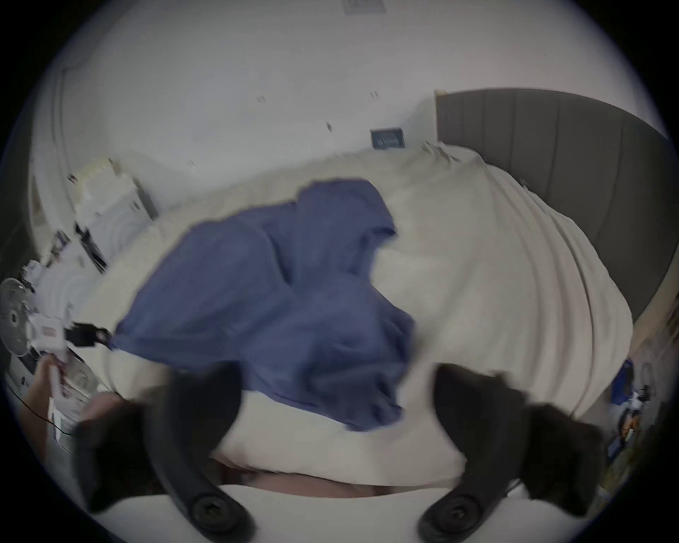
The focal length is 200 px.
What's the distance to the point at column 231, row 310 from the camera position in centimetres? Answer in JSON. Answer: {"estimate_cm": 25.7}
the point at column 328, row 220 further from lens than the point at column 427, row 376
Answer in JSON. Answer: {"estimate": true}
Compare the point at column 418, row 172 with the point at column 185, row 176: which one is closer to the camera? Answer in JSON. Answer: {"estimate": "point at column 418, row 172"}
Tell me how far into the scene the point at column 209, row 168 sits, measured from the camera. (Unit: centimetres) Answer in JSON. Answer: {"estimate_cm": 104.7}
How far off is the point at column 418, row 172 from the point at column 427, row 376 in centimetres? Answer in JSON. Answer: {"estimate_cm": 52.7}
